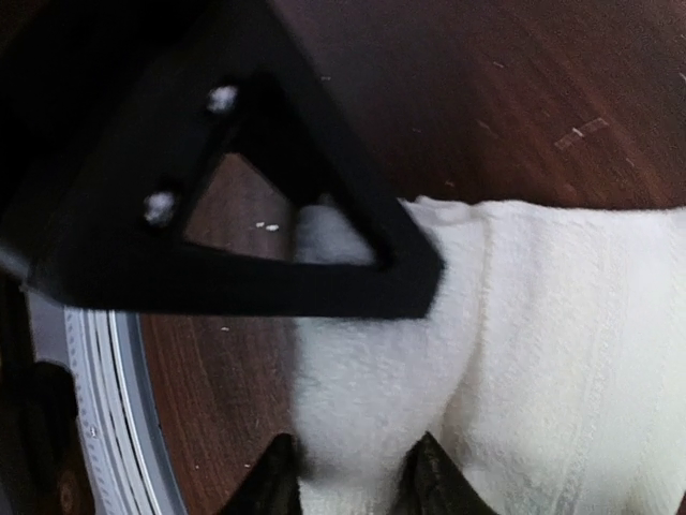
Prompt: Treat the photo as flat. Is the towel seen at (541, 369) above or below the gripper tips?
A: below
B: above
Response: B

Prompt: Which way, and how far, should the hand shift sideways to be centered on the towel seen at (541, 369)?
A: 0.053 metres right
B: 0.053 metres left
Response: A

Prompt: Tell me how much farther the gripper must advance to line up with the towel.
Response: 0.007 metres

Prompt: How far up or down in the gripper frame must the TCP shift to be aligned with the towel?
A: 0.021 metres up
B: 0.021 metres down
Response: A

